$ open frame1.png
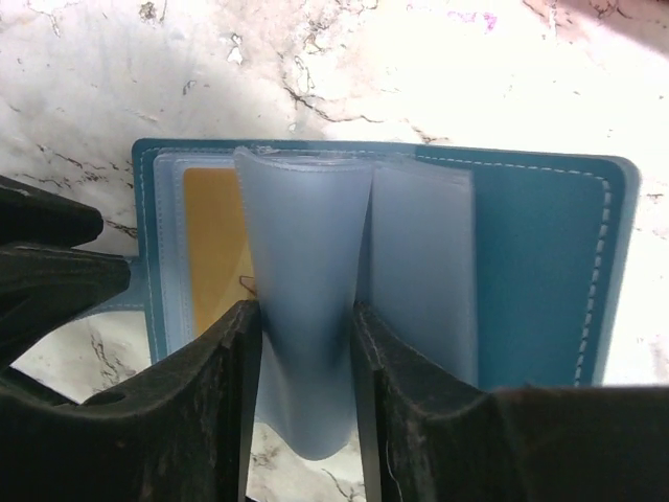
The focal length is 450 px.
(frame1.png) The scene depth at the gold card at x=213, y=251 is 14.8 cm.
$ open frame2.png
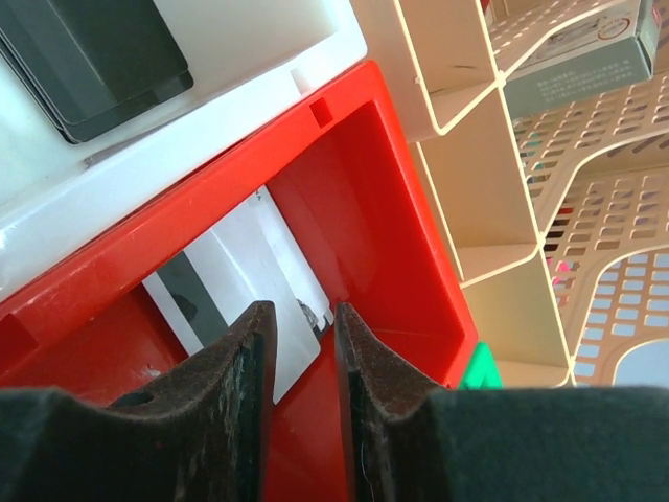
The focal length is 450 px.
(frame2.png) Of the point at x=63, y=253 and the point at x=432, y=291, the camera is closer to the point at x=63, y=253.
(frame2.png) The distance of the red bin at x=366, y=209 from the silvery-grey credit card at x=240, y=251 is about 5.2 cm.
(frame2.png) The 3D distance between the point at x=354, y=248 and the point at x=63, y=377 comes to 11.2 cm.
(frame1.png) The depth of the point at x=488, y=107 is 14.1 cm.
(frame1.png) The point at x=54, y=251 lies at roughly 12.0 cm from the camera.
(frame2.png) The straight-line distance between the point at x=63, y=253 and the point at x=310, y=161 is 10.6 cm.
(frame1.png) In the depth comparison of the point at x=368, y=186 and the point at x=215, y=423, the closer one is the point at x=215, y=423.
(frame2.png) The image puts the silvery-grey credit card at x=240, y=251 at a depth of 18.0 cm.
